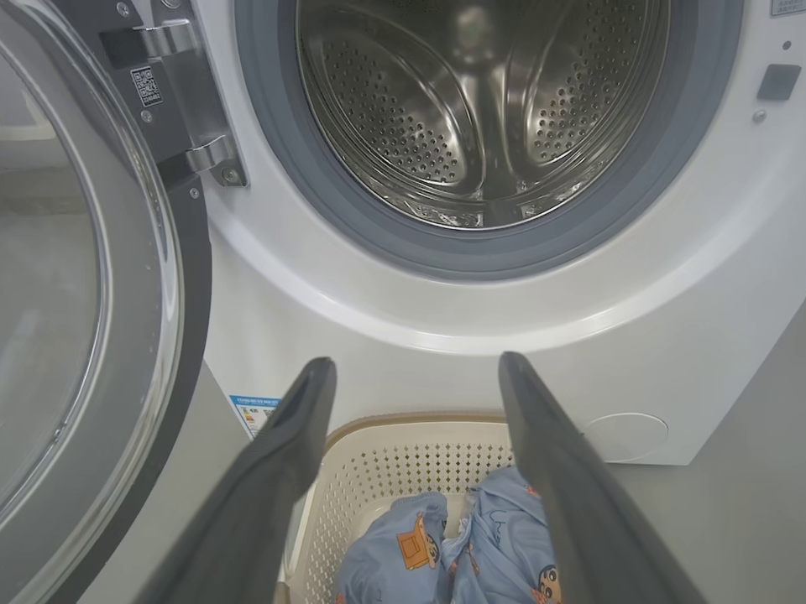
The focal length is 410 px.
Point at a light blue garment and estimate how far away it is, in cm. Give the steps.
Pixel: (385, 575)
Endpoints: (348, 548), (438, 548)
Size in the image = 438 - 348 = 90 px
Physical size: about 9.0 cm
Distance from the camera = focal length * physical size / size in the image = 410 * 9.0 / 90 = 41.0 cm
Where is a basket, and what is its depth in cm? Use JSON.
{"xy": [405, 455], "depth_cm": 48.4}
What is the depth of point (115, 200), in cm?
19.7
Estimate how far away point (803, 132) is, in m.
0.274
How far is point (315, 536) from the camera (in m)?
0.398
